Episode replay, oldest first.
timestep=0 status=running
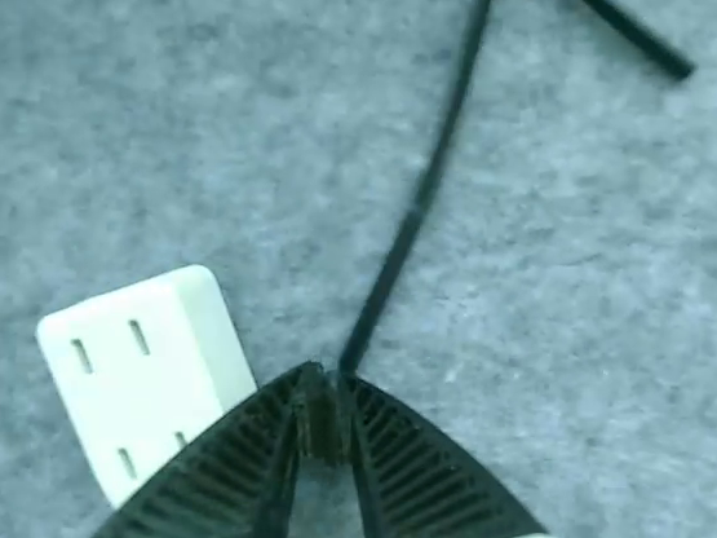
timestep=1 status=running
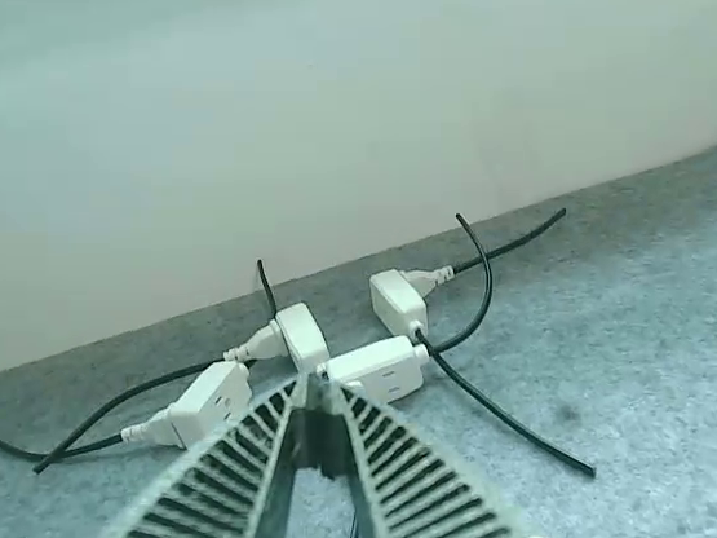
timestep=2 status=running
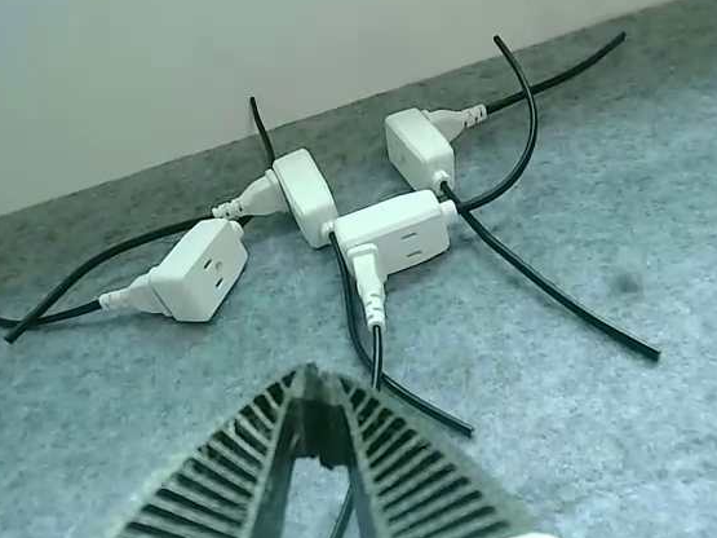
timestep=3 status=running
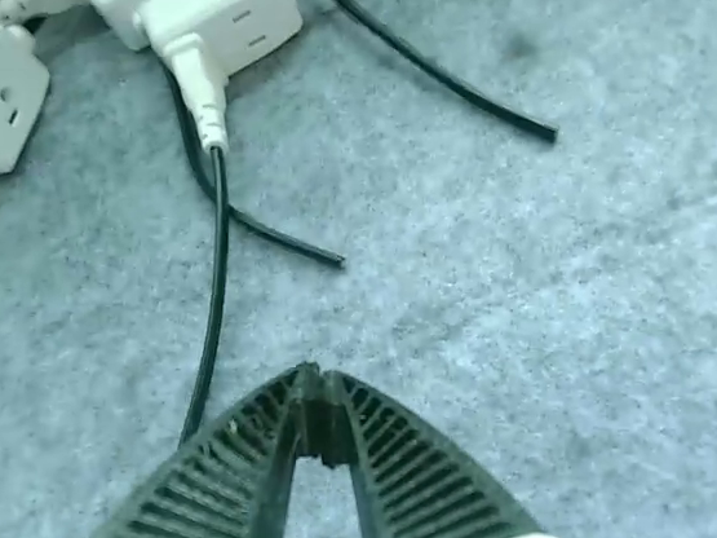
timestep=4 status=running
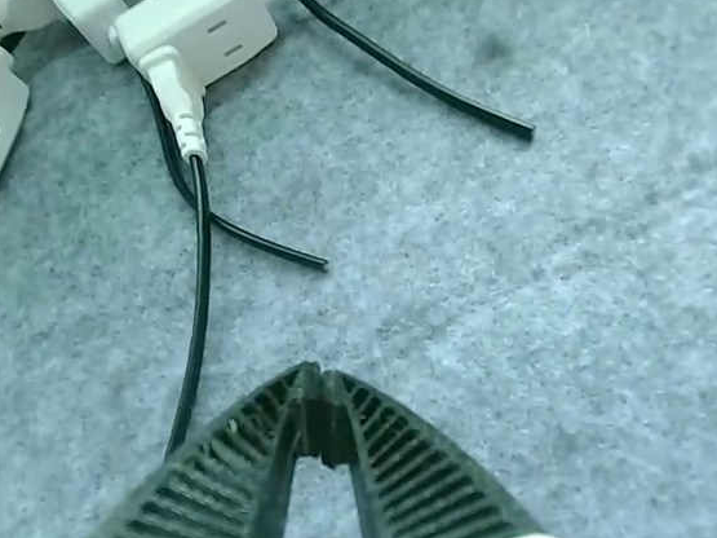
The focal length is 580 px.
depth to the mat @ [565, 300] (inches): 6.1
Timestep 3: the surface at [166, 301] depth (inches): 7.3
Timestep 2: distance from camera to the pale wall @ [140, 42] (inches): 18.4
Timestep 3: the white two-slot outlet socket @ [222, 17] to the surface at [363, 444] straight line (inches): 6.0
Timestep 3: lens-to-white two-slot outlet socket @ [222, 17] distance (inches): 7.6
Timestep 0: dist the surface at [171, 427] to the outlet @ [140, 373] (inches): 0.5
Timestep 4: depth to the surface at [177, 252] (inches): 7.6
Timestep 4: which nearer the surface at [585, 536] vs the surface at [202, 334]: surface at [585, 536]
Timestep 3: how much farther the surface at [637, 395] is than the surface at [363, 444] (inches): 1.6
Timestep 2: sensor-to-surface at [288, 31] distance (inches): 19.1
